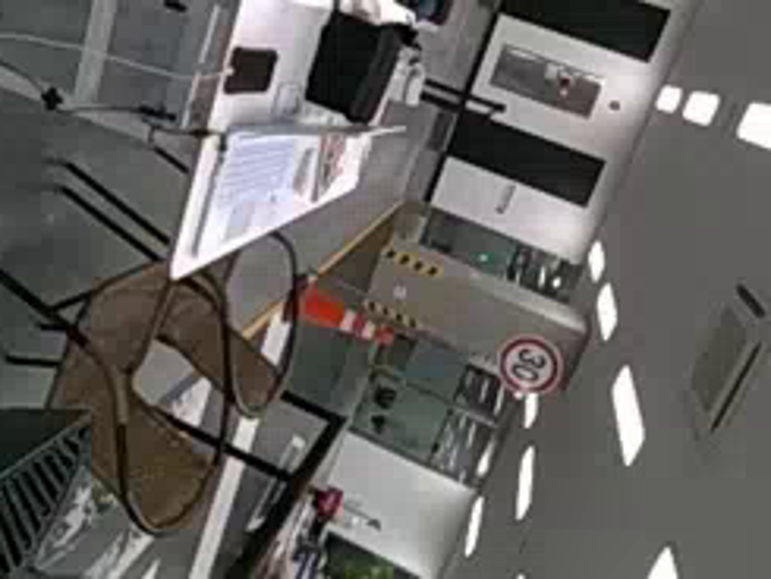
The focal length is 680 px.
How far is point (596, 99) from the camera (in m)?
8.720
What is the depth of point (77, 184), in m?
2.054
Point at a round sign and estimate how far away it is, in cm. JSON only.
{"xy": [530, 354], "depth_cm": 514.2}
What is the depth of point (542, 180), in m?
9.040
